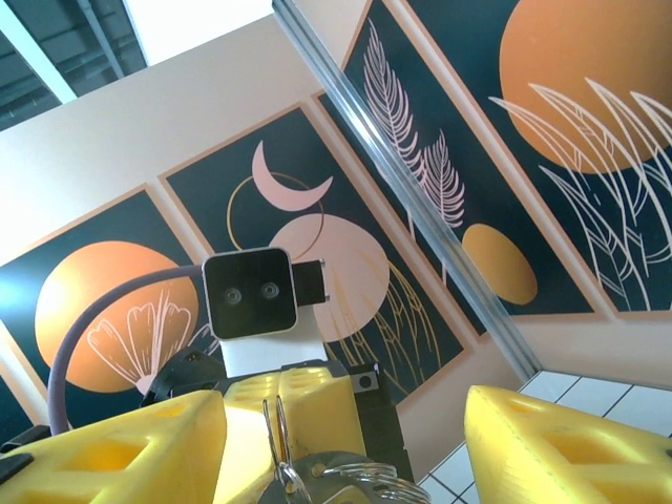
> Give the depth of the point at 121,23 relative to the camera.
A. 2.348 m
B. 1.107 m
A
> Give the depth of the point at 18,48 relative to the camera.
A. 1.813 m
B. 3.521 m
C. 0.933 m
A
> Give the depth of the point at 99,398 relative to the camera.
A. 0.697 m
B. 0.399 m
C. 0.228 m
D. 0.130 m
A
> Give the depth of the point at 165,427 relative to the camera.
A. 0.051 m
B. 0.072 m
B
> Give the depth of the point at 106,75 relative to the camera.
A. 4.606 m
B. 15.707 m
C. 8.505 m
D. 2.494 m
D
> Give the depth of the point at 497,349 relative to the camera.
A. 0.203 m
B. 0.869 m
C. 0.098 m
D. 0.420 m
B
